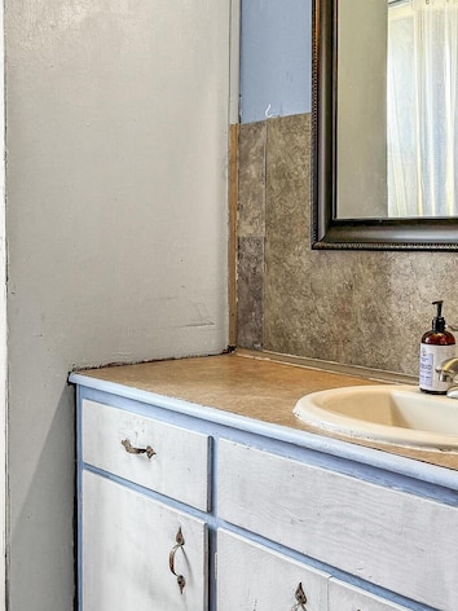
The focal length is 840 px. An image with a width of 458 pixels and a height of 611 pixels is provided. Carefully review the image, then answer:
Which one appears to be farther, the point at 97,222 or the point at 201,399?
the point at 97,222

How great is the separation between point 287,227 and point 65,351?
25.1 inches

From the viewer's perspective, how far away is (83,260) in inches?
79.7

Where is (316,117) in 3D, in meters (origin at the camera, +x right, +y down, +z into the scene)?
(0.21, -0.45, 2.03)

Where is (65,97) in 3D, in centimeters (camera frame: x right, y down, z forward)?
(-37, -47, 198)

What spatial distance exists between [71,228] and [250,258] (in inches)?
20.0

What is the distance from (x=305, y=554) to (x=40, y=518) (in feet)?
2.76

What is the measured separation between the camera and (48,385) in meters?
1.96

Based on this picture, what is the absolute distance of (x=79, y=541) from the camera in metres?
1.99

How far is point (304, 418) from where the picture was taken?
1412mm

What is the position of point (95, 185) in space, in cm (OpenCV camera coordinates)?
(-32, -28, 204)

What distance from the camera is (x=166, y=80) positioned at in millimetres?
2168

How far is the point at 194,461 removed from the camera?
1596 mm

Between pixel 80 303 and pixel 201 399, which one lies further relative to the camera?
pixel 80 303

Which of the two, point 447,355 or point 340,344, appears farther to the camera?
point 340,344

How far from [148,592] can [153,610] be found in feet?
0.12

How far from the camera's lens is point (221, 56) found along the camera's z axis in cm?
228

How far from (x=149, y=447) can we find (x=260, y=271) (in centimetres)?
70

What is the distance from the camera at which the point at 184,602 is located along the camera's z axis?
64.2 inches

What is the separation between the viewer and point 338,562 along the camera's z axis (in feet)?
4.18

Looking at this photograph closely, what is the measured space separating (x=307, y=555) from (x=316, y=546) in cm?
3
